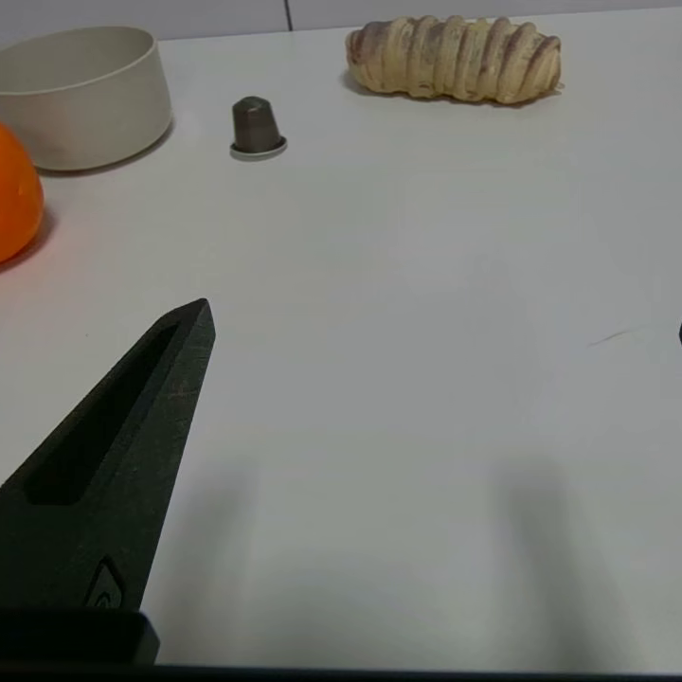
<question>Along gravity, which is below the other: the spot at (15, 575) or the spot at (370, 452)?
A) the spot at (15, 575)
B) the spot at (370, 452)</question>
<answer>B)</answer>
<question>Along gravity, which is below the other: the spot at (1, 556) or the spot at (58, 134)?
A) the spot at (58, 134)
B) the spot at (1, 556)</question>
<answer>A)</answer>
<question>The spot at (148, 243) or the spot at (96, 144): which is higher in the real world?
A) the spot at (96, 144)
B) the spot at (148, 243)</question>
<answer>A)</answer>
